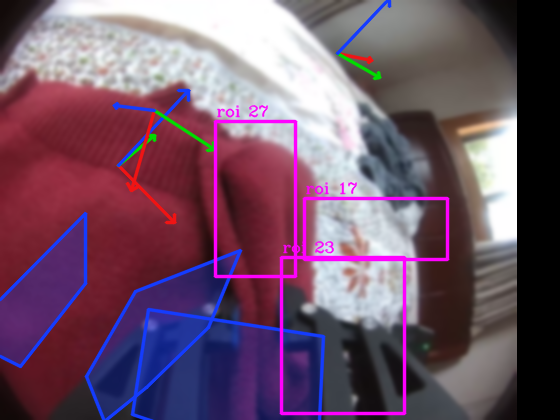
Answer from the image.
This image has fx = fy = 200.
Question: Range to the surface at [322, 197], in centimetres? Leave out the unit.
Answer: 33.2

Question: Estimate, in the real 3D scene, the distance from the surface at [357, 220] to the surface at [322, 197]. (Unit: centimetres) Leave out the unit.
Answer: 12.2

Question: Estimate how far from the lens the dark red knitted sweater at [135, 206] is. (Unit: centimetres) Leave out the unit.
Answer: 11.1

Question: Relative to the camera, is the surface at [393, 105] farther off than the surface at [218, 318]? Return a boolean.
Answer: true

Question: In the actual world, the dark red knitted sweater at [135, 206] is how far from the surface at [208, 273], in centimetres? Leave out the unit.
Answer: 6.7

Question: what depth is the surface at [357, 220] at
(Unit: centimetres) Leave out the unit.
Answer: 38.8

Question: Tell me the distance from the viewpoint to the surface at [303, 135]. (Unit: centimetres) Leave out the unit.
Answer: 33.6

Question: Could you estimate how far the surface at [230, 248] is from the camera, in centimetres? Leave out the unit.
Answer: 10.5

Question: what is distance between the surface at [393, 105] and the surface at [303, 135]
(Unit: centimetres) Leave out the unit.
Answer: 164.9

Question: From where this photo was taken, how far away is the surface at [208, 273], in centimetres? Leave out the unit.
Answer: 13.0

